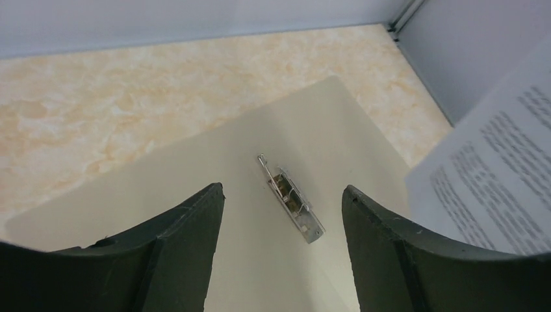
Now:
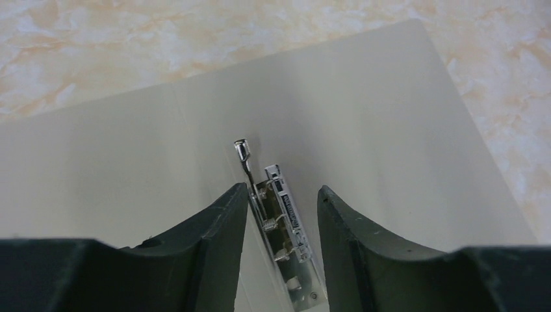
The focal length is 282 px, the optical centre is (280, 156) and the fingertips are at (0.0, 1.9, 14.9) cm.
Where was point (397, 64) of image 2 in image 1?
[330, 101]
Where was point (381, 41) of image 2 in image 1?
[318, 91]
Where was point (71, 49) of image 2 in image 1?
[146, 120]
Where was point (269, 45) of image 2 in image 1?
[258, 102]
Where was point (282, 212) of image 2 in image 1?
[291, 187]
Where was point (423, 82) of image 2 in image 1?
[346, 110]
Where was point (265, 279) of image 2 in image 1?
[289, 228]
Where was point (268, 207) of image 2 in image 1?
[282, 189]
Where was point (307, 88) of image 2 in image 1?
[285, 122]
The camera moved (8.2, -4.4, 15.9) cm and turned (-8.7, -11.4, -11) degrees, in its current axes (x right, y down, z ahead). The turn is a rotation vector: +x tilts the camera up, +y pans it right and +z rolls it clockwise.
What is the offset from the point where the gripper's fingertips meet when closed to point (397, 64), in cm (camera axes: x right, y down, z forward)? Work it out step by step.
Match in image 1: (330, 101)
Lens distortion: small, but there's too little parallax to triangulate reliably
Estimated depth ≈ 27.3 cm
Right of the camera ≈ 11.5 cm
Down from the camera ≈ -9.0 cm
Offset = (right, down, depth) - fingertips = (11.5, -9.0, 27.3) - (0.0, 1.9, 14.9) = (11.5, -10.9, 12.4) cm
If I closed now, would that point be between the fingertips? no
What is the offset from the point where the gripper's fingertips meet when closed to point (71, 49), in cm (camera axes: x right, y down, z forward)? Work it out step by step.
Match in image 1: (146, 120)
Lens distortion: small
Without the rotation = (146, 120) rotated by (8.7, 11.4, 11) degrees = (219, 60)
Parallax in x = 219 - 71 = 148 px
Pixels from centre = 219 - 280 = -61 px
Depth = (focal length · move right - pixels from centre · move ahead) / parallax = (282 · 8.2 - (-61) · 15.9) / 148 = (2312.4 - (-969.9)) / 148 = 3282.3 / 148 = 22.2 cm
Right of the camera ≈ -16.7 cm
Down from the camera ≈ -8.5 cm
Offset = (right, down, depth) - fingertips = (-16.7, -8.5, 22.2) - (0.0, 1.9, 14.9) = (-16.7, -10.4, 7.3) cm
If I closed now, would that point be between the fingertips? no
